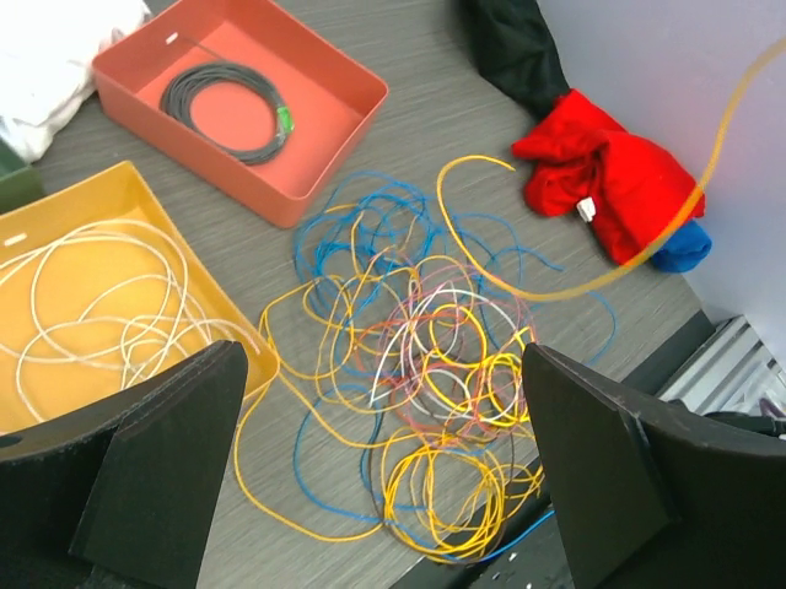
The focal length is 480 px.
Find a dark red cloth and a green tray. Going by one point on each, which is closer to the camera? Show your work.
Dark red cloth: at (587, 156), depth: about 56.7 cm
Green tray: at (20, 180), depth: about 32.6 cm
Compare the depths: 32.6 < 56.7
Closer: green tray
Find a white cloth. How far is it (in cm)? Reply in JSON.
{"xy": [53, 37], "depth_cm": 37.6}
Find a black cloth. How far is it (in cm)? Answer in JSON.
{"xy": [511, 43], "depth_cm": 59.8}
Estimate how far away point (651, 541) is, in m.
0.078
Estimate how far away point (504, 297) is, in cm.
52.8
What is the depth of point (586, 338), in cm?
55.2
